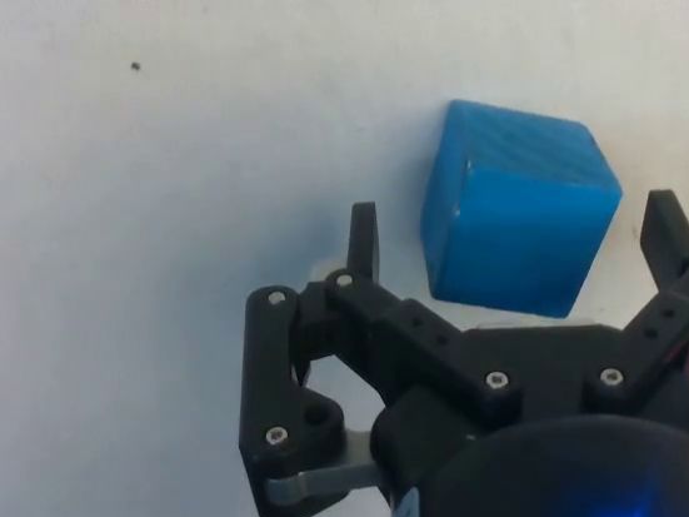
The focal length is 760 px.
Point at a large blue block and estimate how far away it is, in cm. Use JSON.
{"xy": [523, 199], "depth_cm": 22.8}
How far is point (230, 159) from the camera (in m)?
0.27
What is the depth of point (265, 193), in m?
0.28
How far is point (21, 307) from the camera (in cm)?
30.3
